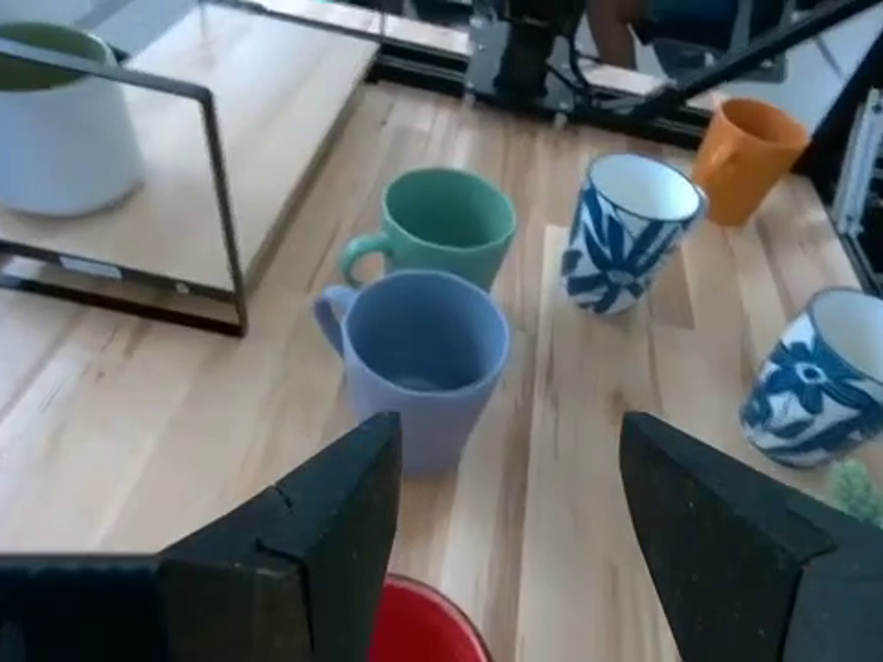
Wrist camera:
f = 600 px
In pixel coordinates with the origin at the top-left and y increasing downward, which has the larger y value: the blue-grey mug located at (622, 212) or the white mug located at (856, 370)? the white mug
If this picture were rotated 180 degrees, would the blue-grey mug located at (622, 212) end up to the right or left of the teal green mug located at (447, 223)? left
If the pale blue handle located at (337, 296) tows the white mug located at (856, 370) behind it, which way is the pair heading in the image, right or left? left
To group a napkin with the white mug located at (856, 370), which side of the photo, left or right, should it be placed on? right
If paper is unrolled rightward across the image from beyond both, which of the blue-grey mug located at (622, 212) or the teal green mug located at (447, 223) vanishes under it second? the blue-grey mug
